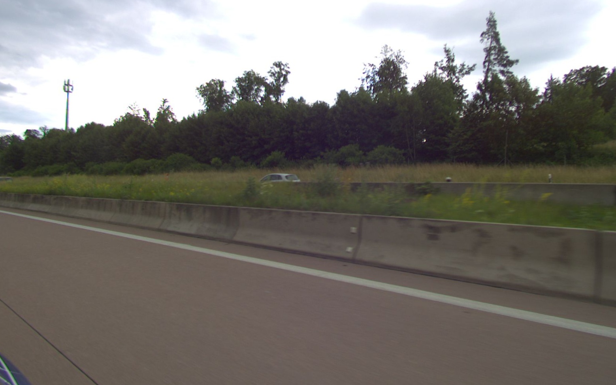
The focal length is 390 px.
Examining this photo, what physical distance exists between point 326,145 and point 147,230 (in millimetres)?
45103

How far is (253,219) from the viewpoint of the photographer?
29.3 ft

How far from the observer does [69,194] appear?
1783 centimetres

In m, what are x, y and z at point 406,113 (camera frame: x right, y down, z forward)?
(11.56, -9.06, 45.60)

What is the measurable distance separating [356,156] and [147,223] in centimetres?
3374

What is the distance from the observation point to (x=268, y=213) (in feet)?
28.4

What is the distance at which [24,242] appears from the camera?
1004cm

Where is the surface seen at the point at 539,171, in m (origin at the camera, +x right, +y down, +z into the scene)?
(17.97, -1.56, 29.96)

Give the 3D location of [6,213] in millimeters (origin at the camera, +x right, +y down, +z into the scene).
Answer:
(-14840, 991, 19924)

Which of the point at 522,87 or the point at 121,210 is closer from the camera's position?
the point at 121,210

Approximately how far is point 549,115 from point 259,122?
43.8m

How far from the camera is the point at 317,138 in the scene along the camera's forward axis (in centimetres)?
5647

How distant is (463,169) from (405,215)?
94.7 ft

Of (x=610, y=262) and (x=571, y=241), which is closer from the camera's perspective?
(x=610, y=262)

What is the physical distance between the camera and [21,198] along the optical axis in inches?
881

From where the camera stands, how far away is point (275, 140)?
5784 cm

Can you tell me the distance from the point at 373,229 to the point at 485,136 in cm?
3710

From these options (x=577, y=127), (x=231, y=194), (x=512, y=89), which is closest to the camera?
(x=231, y=194)

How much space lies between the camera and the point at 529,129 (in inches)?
1579

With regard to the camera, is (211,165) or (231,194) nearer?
(231,194)

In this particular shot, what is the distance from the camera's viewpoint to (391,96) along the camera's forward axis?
2025 inches

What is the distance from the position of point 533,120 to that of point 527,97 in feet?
8.34

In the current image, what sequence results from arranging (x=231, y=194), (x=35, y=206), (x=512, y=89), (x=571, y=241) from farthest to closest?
1. (x=512, y=89)
2. (x=35, y=206)
3. (x=231, y=194)
4. (x=571, y=241)
